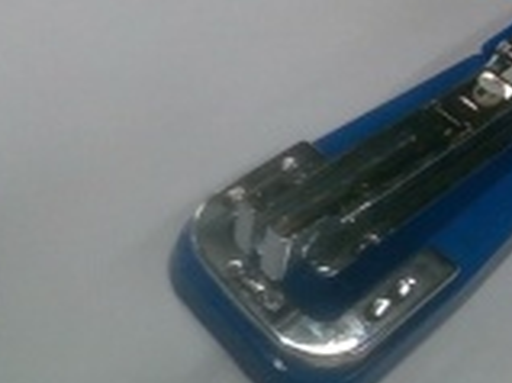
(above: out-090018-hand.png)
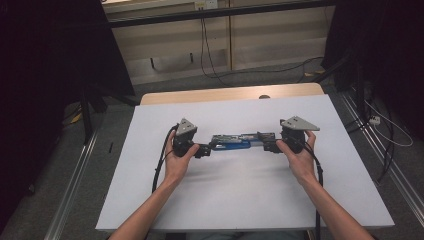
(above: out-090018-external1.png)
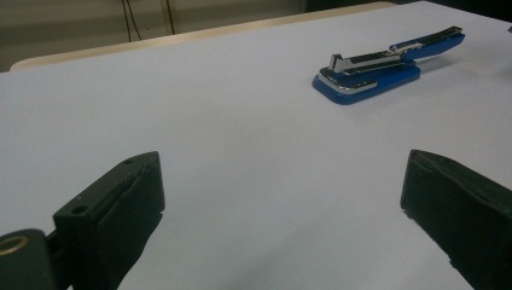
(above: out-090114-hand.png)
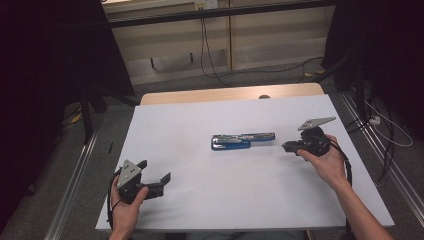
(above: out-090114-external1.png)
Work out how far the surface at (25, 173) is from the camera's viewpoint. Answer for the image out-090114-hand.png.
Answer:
From the lens, the surface at (25, 173) is about 20.0 cm away.
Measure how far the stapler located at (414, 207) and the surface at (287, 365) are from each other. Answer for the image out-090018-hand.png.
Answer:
The vector from the stapler located at (414, 207) to the surface at (287, 365) has a length of 4.7 cm.
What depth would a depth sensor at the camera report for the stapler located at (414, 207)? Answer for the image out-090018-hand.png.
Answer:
The z-distance from the camera to the stapler located at (414, 207) is 16.7 cm.
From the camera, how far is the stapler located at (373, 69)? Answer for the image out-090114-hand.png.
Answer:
The image puts the stapler located at (373, 69) at a depth of 28.8 cm.
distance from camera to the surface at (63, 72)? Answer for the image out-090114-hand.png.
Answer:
The surface at (63, 72) has a depth from the camera of 31.7 cm.
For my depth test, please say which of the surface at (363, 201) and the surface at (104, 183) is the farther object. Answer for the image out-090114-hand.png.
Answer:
Of the surface at (363, 201) and the surface at (104, 183), the one farther from the camera is the surface at (363, 201).
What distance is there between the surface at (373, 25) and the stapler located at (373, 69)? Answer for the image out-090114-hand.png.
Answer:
The estimated distance from the stapler located at (373, 69) to the surface at (373, 25) is 21.9 cm.
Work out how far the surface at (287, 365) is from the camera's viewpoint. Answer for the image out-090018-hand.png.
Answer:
The surface at (287, 365) has a depth from the camera of 15.5 cm.
